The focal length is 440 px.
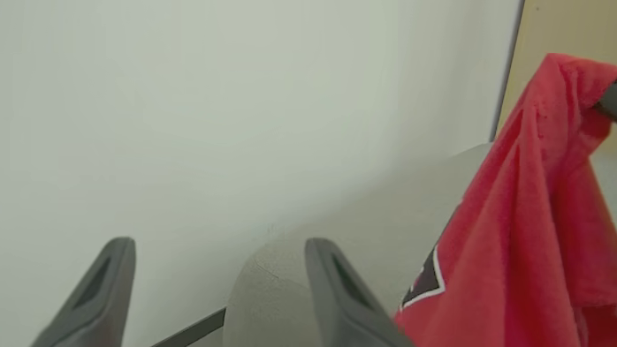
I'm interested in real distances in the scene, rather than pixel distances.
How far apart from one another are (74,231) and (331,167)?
0.664m

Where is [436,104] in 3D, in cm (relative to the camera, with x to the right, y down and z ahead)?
(40.1, -21.9, 149.3)

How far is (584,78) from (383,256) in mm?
405

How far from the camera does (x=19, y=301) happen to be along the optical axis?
1.942ft

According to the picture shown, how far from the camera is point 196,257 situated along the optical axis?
859 mm

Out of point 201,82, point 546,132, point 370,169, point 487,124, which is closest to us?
point 546,132

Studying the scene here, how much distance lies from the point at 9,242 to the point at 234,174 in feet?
1.444

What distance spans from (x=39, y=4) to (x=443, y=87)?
1.244 meters

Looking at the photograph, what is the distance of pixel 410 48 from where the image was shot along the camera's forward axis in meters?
1.274

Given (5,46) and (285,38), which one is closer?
(5,46)

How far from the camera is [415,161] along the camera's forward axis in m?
1.479

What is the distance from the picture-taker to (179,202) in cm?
79.1

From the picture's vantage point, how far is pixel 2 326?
0.578 meters

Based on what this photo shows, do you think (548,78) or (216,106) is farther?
(216,106)

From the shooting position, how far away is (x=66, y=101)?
58.4 centimetres

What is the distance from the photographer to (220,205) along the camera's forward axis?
87.4cm

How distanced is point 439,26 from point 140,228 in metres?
1.069

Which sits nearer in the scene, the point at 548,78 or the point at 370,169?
the point at 548,78

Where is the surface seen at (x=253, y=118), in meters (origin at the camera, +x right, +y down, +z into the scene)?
(-0.113, -0.111, 0.882)

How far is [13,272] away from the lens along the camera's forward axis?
1.890 feet

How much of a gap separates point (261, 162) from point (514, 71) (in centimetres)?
121.4

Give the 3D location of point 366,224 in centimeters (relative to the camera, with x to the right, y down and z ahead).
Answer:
(8.8, 8.2, 70.6)

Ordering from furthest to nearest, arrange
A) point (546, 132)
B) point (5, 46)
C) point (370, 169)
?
point (370, 169) → point (5, 46) → point (546, 132)
